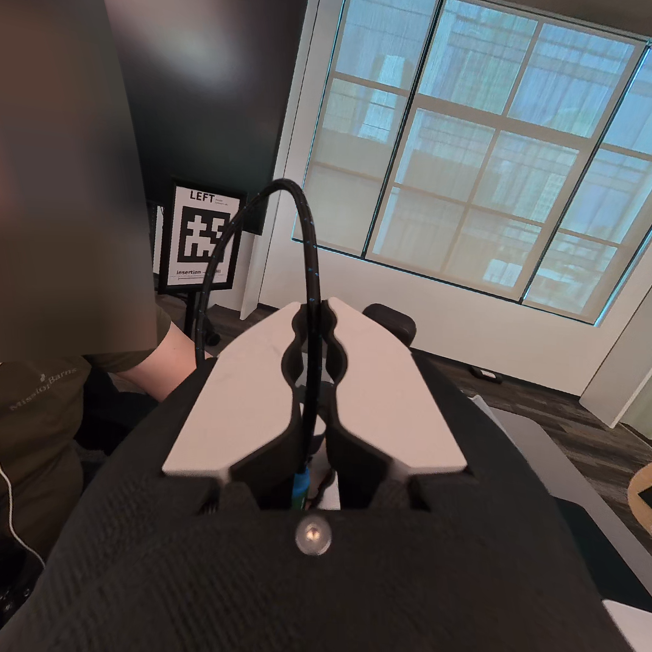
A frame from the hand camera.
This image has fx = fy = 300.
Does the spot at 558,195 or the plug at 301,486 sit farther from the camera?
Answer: the spot at 558,195
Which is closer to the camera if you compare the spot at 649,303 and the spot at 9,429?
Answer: the spot at 9,429
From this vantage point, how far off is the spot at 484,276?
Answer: 290.4 centimetres
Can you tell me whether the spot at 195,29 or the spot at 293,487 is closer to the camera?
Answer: the spot at 293,487
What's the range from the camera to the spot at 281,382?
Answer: 8.5 centimetres
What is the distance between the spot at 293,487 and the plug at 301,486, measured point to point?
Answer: 0.5 centimetres
